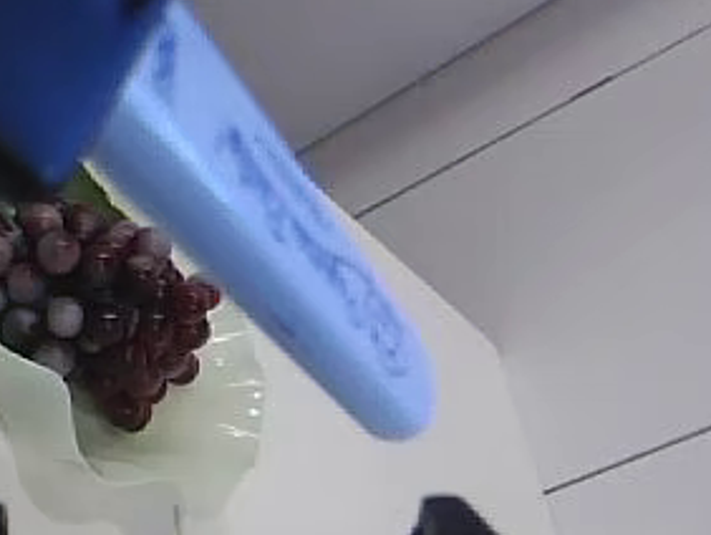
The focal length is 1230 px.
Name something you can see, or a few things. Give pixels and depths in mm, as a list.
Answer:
- pale green plate [162, 437]: 607 mm

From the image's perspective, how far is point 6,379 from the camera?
0.493 meters

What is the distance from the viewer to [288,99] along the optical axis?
4.985 ft

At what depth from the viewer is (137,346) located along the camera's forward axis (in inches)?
21.46

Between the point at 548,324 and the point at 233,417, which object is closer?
the point at 233,417

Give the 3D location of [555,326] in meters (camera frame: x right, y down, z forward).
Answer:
(0.201, 0.060, 1.287)

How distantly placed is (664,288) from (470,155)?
310mm

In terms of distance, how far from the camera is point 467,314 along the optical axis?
1354 mm

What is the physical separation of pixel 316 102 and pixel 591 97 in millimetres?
337

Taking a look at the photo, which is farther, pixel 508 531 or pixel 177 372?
pixel 508 531

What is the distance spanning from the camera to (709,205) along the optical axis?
49.12 inches

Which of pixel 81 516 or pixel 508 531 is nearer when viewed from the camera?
pixel 81 516

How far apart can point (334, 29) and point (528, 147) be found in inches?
10.23

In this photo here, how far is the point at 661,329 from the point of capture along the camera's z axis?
1216 millimetres

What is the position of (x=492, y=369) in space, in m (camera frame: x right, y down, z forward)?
(0.137, 0.103, 1.265)

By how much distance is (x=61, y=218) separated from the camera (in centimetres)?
53.2

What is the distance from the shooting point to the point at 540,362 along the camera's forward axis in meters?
1.276

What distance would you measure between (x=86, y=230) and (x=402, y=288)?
24.71 inches
